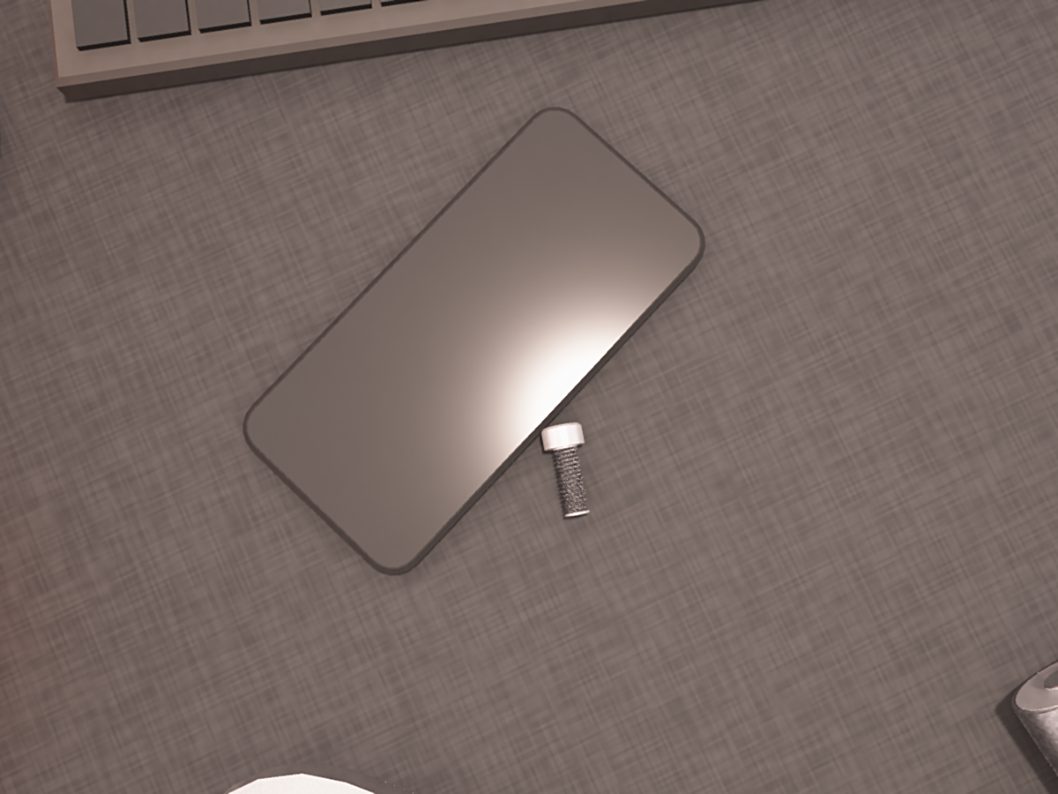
Euclidean the phone seen at 473,339–the bolt seen at 564,449:
4.4 centimetres
the bolt seen at 564,449 depth value:
30.9 centimetres
the phone seen at 473,339 depth from viewpoint:
31.4 centimetres
sensor-to-pixel 943,662 distance:
31.0 centimetres
